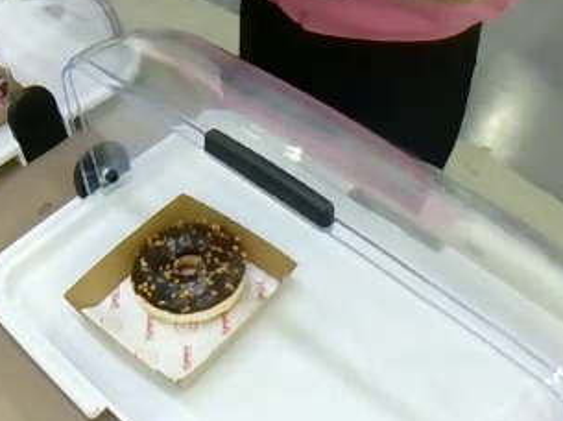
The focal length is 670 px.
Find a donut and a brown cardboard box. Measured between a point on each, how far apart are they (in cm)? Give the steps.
Donut: pixel (191, 264), depth ≈ 53.7 cm
Brown cardboard box: pixel (100, 283), depth ≈ 53.5 cm
Offset across the image ≈ 7.7 cm
Depth offset = 53.7 - 53.5 = 0.2 cm
Total distance = sqrt(offset across the image^2 + depth offset^2) = sqrt(7.7^2 + 0.2^2) = 7.7 cm
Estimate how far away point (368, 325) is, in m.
0.533
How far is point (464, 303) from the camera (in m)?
0.335
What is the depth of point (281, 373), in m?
0.509
